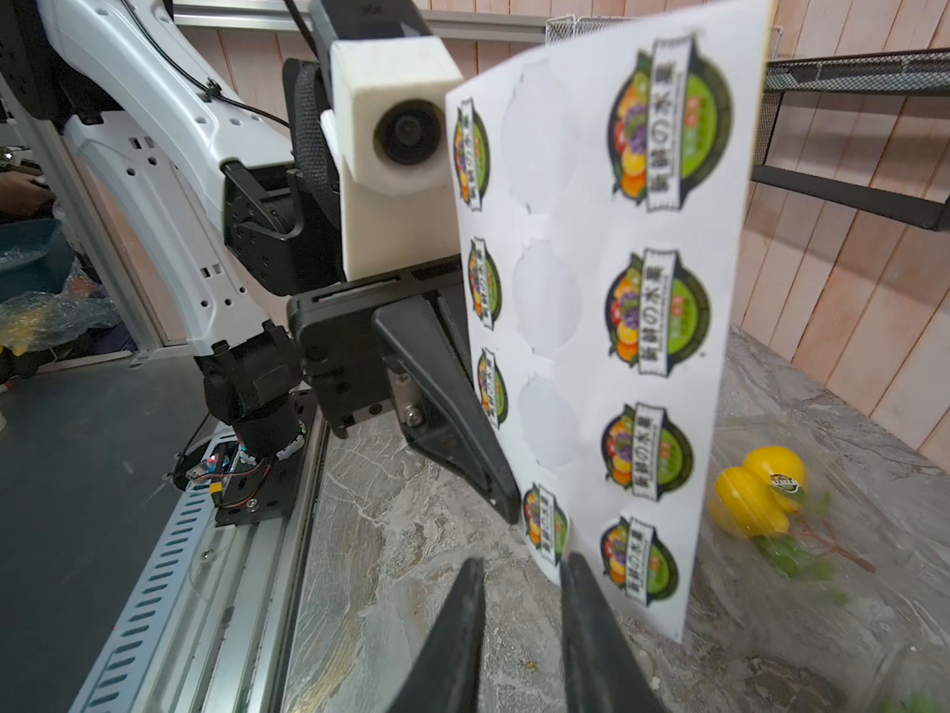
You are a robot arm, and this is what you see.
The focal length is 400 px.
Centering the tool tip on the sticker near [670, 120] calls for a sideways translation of 2.1cm to the right.
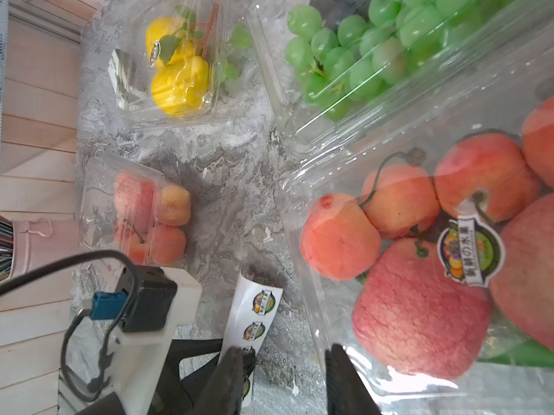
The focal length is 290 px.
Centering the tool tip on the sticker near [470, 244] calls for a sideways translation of 6.9cm to the right.
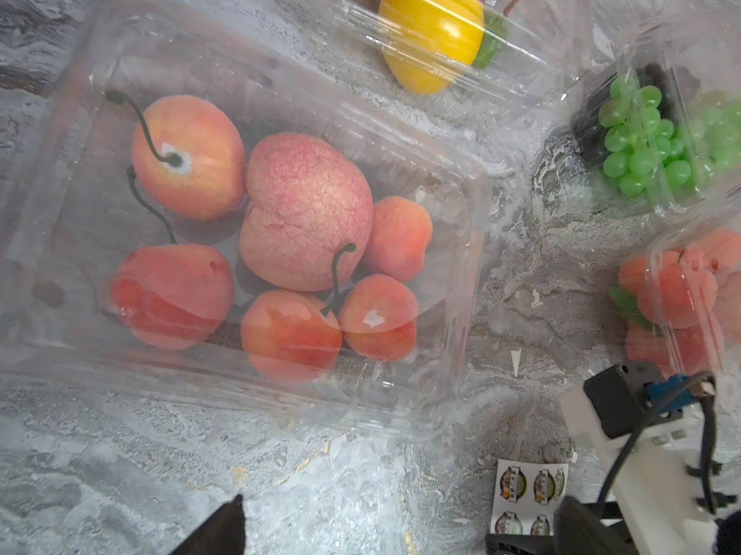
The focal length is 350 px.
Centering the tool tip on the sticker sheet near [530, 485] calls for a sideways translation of 9.7cm to the right.
